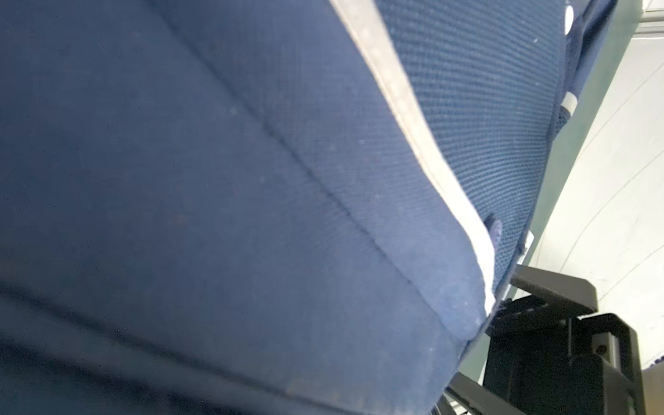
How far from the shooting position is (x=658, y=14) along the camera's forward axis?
0.669 m

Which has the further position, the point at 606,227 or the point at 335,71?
the point at 606,227

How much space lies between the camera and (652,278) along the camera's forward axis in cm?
60.7

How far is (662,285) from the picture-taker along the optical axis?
59.9cm

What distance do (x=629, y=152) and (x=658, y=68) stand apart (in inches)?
5.65

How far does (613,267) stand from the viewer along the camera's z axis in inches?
25.15

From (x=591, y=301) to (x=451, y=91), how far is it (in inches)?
7.10

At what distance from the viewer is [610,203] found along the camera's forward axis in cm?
66.4

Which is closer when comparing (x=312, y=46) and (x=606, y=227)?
(x=312, y=46)

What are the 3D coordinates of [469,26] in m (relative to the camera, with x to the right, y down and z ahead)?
(0.027, -0.034, 0.071)

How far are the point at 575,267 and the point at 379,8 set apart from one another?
0.768 metres

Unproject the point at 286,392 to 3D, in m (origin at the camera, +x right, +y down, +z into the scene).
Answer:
(-0.012, 0.042, 0.077)

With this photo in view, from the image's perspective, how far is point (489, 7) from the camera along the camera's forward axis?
75 mm

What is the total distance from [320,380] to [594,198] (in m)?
0.769

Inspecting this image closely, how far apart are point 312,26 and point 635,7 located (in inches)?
32.44

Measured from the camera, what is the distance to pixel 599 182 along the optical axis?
0.679m

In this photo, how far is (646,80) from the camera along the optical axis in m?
0.670

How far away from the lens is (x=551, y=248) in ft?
2.293

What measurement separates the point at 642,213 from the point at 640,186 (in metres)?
0.045

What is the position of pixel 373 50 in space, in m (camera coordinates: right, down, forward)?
(0.006, -0.023, 0.053)
